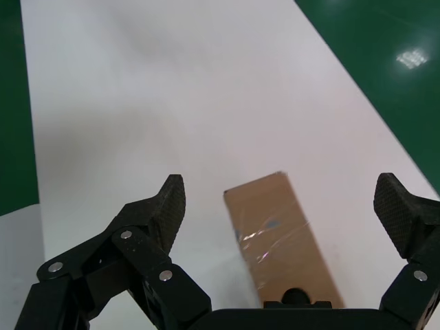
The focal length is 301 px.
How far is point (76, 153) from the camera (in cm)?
52.3
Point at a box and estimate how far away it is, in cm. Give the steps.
Pixel: (279, 233)
Edge pixels: (246, 265), (313, 236)
Span in the image = √((313 - 246)² + (265 - 236)²) = 73 px
Real span ≈ 5.0 cm
Distance from the camera = focal length · real span / span in the image = 301 · 5.0 / 73 = 20.6 cm
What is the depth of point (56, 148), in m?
0.527
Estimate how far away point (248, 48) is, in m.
0.623
